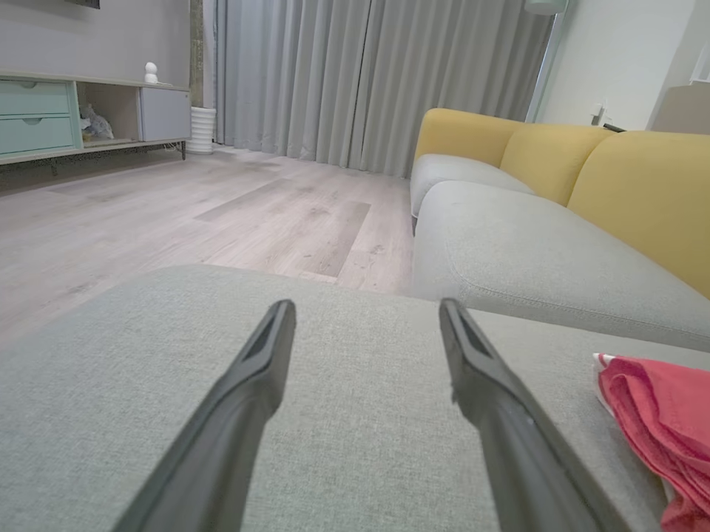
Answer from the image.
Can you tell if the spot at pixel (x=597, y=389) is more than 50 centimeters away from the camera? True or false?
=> false
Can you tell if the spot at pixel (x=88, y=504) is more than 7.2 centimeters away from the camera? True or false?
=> true
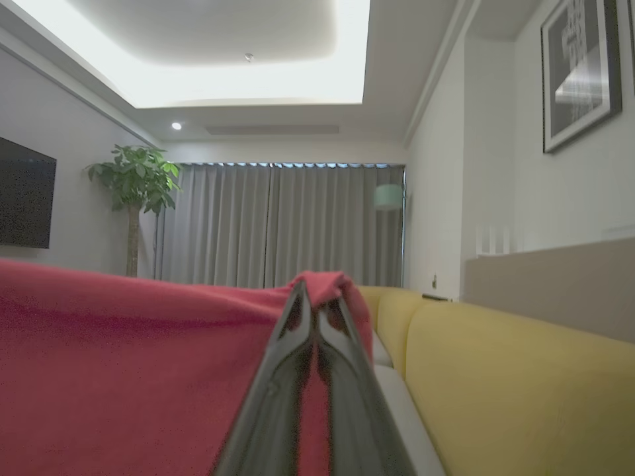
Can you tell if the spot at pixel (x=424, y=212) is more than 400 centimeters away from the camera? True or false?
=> false
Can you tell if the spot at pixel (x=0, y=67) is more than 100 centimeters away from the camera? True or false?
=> true
